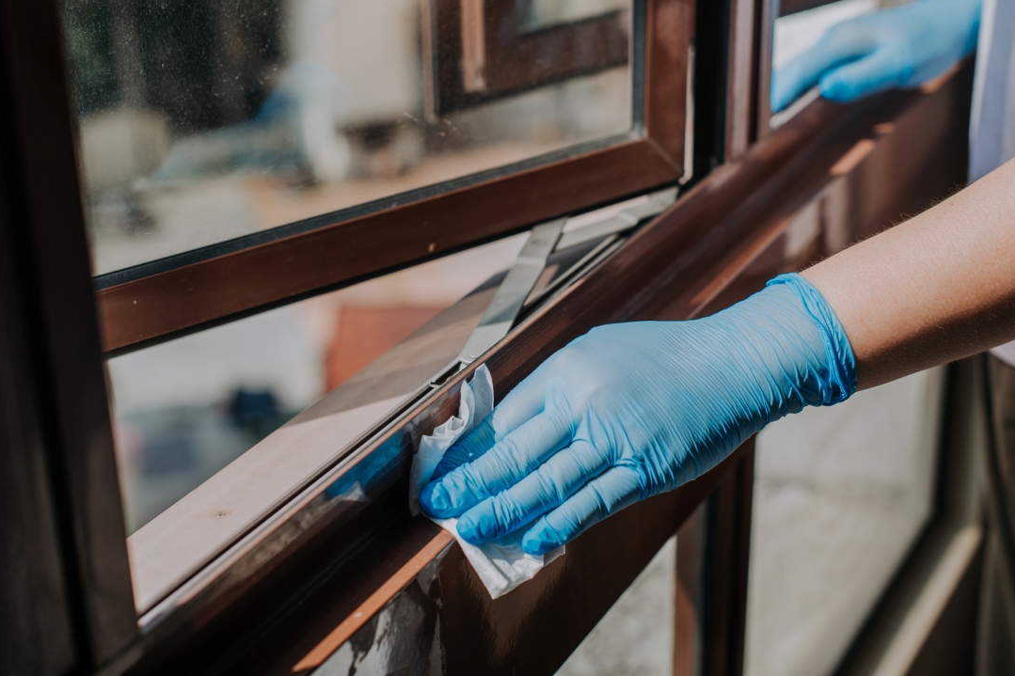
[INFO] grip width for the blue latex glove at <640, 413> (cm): 8
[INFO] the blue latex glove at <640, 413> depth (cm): 47
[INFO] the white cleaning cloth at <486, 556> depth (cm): 45
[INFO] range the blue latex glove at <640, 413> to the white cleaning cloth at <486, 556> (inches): 4
